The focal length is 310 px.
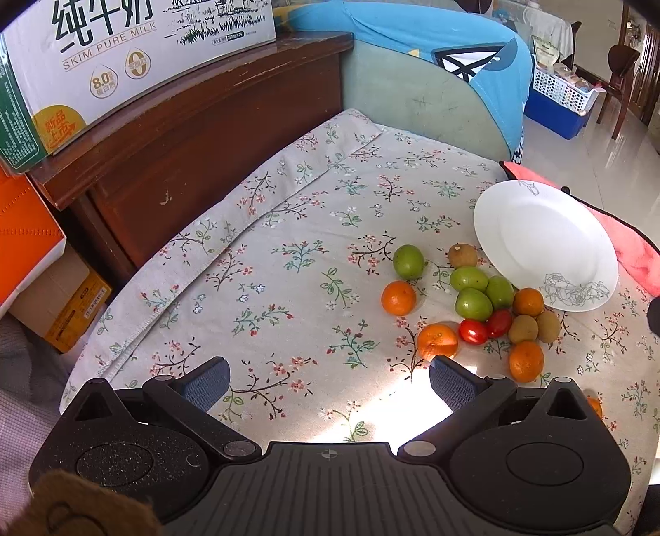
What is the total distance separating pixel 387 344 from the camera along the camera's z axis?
25.3cm

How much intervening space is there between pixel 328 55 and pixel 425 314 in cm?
39.4

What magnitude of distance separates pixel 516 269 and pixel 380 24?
425mm

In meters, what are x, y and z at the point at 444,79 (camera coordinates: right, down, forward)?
(0.180, -0.325, 0.384)

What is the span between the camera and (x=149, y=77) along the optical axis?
220mm

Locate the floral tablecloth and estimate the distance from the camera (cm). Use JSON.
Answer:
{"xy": [288, 264], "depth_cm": 31.0}

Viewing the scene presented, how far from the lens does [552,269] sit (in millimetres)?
284

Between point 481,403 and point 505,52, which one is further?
point 505,52

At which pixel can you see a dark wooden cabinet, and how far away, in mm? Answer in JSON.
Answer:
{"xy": [206, 135], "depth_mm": 279}

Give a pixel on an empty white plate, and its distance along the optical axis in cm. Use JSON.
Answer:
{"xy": [545, 243], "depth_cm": 30.5}

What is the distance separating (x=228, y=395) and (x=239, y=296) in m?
0.101

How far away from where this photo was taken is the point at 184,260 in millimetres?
287

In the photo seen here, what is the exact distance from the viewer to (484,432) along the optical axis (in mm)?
62

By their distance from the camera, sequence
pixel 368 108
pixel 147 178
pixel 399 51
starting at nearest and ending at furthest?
pixel 147 178
pixel 399 51
pixel 368 108

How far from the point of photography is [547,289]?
0.264m

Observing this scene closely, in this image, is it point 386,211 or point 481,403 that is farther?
point 386,211

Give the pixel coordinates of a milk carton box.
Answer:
(123, 53)

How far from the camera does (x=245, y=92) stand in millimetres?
293

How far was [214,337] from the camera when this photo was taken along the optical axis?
0.264 metres

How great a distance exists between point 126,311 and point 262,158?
251 mm

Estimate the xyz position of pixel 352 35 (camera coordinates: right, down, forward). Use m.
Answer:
(0.037, -0.423, 0.394)
